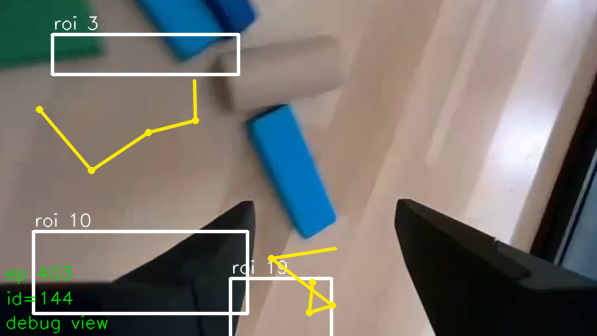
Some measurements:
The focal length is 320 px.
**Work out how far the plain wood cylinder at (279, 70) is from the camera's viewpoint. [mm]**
155

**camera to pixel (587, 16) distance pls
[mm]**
284

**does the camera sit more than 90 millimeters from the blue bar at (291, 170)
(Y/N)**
Y

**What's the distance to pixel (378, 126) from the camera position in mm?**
214

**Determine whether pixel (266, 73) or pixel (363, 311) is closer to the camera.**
pixel (266, 73)

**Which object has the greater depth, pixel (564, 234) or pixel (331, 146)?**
pixel (564, 234)

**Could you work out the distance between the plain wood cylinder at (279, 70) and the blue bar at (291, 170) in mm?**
55

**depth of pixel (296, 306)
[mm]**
209

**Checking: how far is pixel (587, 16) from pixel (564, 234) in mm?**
192

